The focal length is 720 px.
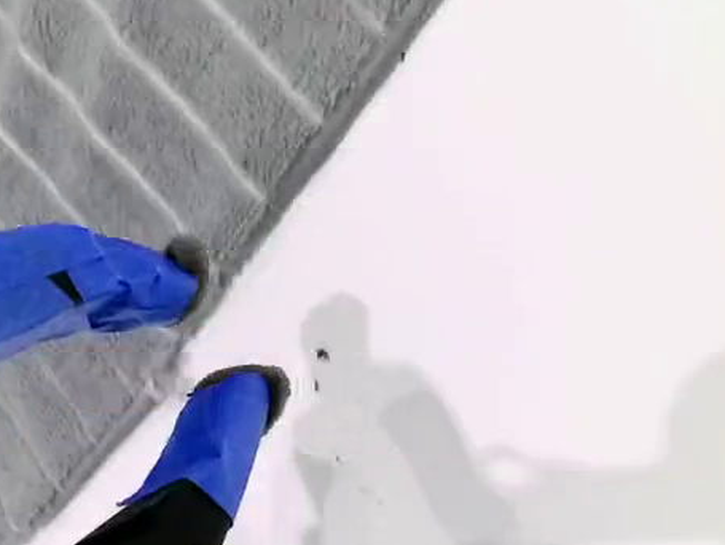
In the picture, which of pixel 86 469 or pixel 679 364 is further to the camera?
pixel 86 469

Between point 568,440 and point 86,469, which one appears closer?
point 568,440

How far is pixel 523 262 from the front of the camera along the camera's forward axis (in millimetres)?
170

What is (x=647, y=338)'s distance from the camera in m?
0.161

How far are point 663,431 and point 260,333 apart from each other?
10.3 centimetres

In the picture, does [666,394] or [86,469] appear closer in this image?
[666,394]

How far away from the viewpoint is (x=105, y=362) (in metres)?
0.221

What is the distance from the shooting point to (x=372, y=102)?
180 mm

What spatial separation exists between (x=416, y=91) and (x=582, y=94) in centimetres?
3.8

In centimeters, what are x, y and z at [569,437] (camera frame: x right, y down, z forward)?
(4.7, 3.8, 16.8)

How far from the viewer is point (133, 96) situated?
0.206m

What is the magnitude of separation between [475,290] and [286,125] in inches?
2.57

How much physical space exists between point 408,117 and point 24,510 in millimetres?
188

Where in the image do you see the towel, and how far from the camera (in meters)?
(39, 61), 0.219 meters

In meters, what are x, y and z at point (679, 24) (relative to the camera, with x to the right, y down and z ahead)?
(0.065, -0.050, 0.154)

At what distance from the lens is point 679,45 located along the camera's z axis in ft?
0.507

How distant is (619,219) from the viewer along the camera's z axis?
0.530 feet

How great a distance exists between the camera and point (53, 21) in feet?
0.705
